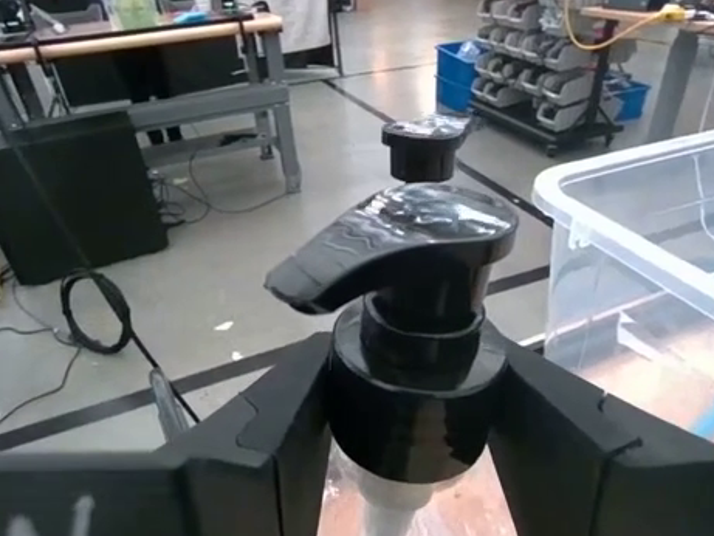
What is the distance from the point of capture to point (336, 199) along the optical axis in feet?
8.343

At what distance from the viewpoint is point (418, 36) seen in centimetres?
542.9

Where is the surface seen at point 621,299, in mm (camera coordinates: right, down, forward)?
(119, 14, 223)

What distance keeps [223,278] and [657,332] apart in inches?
75.80

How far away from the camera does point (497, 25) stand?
300.7cm

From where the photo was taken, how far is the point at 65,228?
199.9 centimetres

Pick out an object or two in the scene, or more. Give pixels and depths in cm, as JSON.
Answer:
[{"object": "black pump cap", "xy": [397, 253], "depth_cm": 7.3}]

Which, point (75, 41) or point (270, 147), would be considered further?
point (270, 147)

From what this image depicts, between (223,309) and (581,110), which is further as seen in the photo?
(581,110)

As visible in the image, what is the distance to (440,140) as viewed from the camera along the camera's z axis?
0.295ft

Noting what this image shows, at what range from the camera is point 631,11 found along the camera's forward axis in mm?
2161

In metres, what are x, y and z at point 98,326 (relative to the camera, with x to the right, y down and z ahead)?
(-0.920, 0.207, 1.785)

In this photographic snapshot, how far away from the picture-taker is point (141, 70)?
2.302 meters

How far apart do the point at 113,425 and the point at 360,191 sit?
162.5 centimetres

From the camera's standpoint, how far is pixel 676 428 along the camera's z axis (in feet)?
0.211

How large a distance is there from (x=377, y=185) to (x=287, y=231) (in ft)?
2.031

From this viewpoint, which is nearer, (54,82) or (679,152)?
(679,152)

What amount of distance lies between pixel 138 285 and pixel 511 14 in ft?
8.107
